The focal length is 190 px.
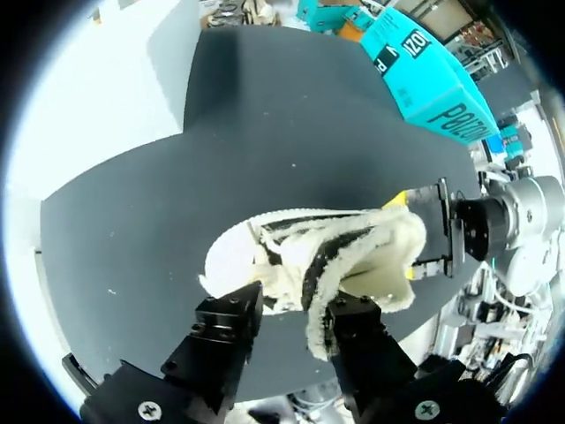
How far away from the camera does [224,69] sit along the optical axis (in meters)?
0.207

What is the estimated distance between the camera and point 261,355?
0.184 m

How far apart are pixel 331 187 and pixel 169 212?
196mm

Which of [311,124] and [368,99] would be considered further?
[368,99]

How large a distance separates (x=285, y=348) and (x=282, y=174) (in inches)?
8.48

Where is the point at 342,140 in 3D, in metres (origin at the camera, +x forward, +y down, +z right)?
(0.241, -0.109, 0.077)

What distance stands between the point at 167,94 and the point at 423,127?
473 millimetres

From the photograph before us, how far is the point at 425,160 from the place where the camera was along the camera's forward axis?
294 millimetres

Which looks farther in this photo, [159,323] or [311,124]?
[311,124]

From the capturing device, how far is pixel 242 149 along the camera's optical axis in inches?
8.04

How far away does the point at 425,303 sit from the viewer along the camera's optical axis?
265mm

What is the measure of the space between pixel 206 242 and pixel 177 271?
4.9cm

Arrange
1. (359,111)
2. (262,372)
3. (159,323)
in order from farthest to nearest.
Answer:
1. (359,111)
2. (262,372)
3. (159,323)

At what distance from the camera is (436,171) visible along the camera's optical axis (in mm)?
303

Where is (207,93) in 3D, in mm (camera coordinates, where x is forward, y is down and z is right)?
(198, -171, -111)

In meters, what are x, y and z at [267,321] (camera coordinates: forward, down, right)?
(0.192, 0.121, -0.023)

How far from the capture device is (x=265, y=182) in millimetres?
208

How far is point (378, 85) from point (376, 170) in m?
0.217

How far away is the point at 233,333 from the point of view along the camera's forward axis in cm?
6.9

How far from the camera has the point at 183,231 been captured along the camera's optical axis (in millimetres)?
179

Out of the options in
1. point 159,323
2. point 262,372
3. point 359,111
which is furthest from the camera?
point 359,111

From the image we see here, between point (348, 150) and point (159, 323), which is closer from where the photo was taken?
point (159, 323)

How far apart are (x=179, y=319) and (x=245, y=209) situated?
0.153 metres
